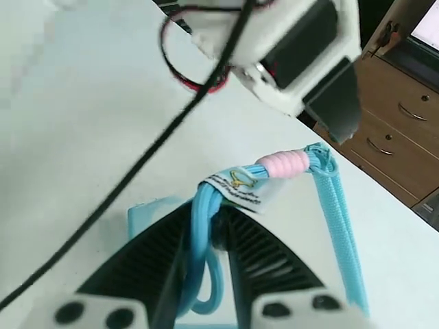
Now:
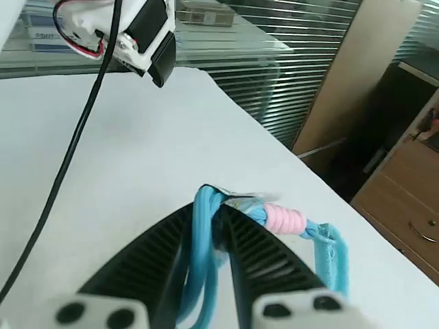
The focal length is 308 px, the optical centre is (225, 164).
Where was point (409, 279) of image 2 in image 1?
[363, 189]
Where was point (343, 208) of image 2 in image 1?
[302, 130]
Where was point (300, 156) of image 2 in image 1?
hidden
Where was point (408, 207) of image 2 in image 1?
[367, 124]
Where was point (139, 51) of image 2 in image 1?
moved
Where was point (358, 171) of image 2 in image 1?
hidden
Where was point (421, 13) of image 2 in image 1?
out of view
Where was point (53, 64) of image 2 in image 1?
out of view
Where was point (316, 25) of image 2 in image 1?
out of view
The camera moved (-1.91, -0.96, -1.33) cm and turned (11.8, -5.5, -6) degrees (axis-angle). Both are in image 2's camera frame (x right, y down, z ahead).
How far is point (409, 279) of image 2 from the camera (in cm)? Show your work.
Match in image 1: (363, 189)
Lens distortion: small
Corrected for the turn = (363, 189) rotated by (-11.8, 5.5, 6) degrees = (400, 276)
Disparity in x = 400 - 409 = -9 px, too small to triangulate
Estimated depth ≈ 45.4 cm
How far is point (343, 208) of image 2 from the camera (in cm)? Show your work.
Match in image 1: (302, 130)
Lens distortion: small
Corrected for the turn = (302, 130) rotated by (-11.8, 5.5, 6) degrees = (334, 204)
Disparity in x = 334 - 343 = -9 px, too small to triangulate
Estimated depth ≈ 52.9 cm
